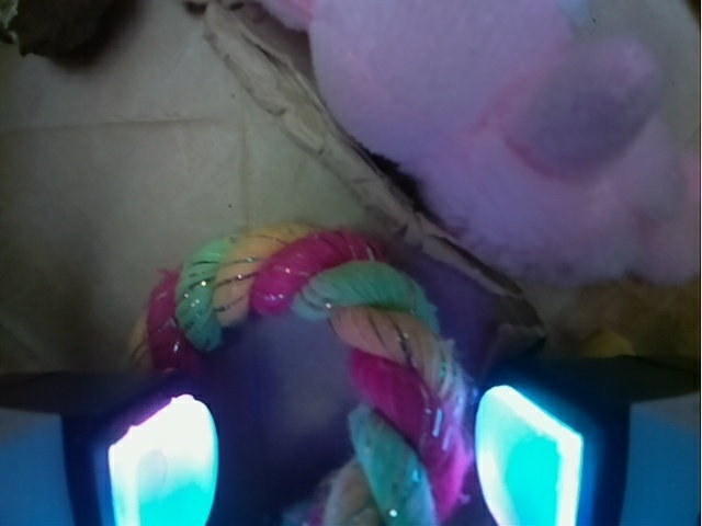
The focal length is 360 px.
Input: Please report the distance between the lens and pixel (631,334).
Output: That's 83 mm.
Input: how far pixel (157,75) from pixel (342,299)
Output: ~66 mm
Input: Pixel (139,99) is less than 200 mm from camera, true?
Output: yep
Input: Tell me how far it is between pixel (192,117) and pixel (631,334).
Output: 117 mm
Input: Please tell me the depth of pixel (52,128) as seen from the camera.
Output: About 83 mm from the camera.
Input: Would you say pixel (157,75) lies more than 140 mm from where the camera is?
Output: nope
